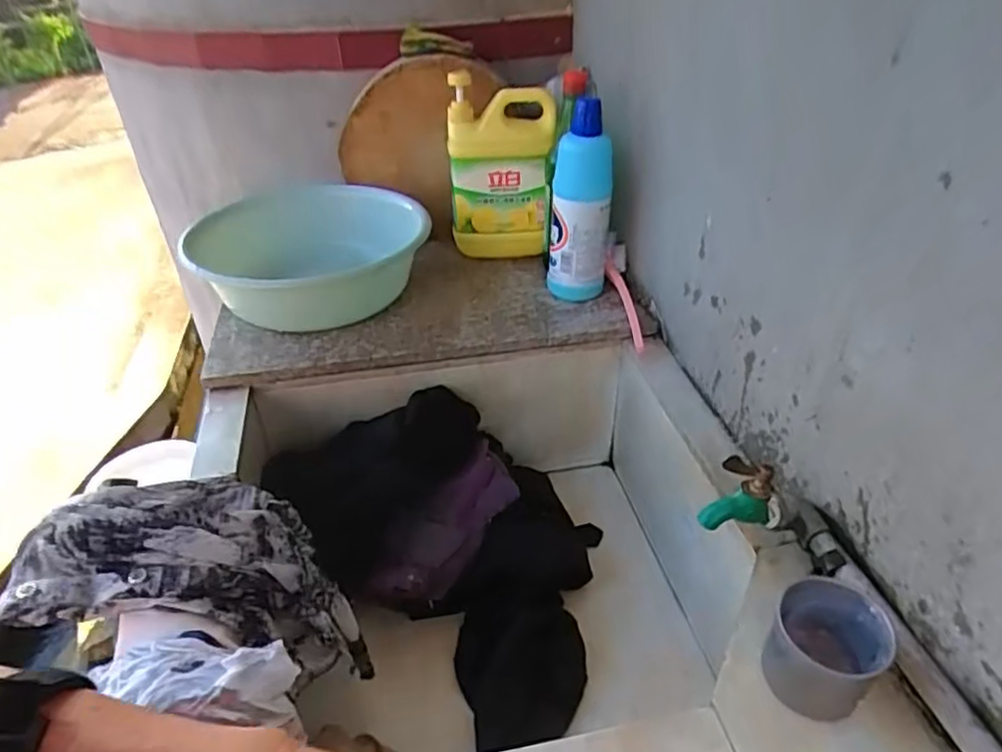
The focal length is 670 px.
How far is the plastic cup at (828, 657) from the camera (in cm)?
45.0
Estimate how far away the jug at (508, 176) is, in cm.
90.5
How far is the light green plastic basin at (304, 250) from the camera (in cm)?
87.1
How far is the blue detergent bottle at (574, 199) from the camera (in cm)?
81.7
